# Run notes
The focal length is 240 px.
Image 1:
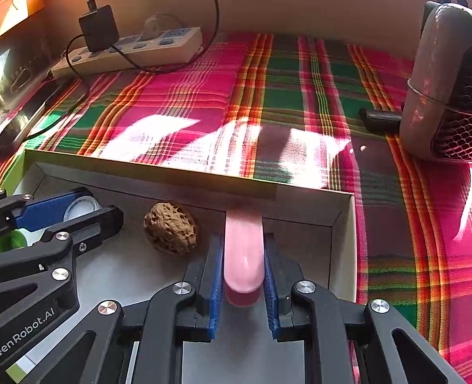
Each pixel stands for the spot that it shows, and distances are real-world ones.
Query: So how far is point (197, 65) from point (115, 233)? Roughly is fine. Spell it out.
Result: Twenty-two centimetres.
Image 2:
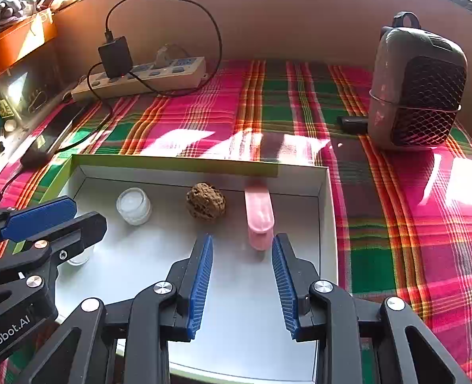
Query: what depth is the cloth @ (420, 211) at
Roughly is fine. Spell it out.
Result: Eighteen centimetres.
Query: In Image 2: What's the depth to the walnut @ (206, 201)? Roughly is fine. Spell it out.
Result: Seventeen centimetres.
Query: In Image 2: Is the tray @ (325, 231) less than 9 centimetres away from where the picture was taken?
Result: No.
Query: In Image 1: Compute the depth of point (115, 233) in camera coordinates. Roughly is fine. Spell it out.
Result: Fourteen centimetres.
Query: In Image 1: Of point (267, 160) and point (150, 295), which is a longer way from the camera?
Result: Point (267, 160).
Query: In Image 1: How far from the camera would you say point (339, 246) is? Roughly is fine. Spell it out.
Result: Eleven centimetres.
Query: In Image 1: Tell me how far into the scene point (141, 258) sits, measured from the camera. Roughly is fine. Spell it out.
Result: Thirteen centimetres.
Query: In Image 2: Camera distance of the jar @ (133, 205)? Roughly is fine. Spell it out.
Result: Eighteen centimetres.
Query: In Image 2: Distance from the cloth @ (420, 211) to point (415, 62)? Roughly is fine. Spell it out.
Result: Thirteen centimetres.
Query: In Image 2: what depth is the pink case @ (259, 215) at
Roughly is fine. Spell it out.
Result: Sixteen centimetres.
